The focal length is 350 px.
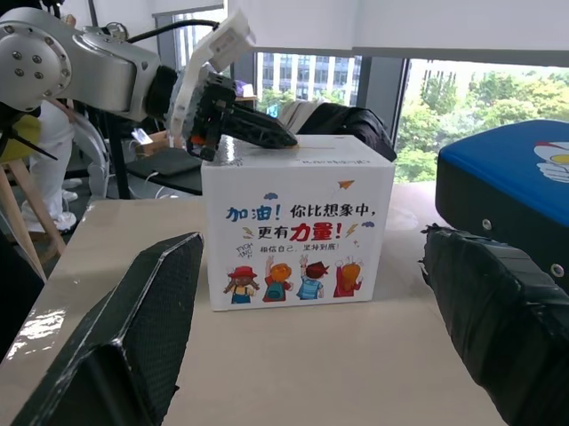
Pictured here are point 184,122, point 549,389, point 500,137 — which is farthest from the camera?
point 500,137

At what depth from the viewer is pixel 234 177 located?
280 mm

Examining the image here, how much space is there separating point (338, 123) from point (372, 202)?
56.2 centimetres

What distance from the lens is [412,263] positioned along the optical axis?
1.305 feet

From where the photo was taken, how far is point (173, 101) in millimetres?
283

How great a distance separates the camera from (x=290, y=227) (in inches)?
11.62

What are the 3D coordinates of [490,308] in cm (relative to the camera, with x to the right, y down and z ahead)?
(4.3, 1.9, 7.1)

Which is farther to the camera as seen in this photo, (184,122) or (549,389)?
(184,122)

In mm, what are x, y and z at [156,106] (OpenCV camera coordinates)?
(-111, -98, 318)

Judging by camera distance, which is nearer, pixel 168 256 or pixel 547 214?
pixel 168 256

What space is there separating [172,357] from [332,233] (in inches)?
9.16

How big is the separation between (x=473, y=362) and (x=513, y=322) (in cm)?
1.7

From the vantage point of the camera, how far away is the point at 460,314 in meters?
0.082

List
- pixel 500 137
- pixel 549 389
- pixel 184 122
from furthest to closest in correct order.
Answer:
pixel 500 137, pixel 184 122, pixel 549 389

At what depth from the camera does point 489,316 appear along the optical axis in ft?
0.234

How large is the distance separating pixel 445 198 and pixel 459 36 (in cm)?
40.6

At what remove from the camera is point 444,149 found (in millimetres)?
398

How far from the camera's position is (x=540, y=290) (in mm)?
64

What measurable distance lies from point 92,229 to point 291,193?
0.332 metres

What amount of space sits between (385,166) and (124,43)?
246 mm

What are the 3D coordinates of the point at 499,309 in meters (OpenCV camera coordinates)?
(0.043, 0.019, 0.068)

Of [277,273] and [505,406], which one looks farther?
[277,273]

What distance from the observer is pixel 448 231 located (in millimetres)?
93
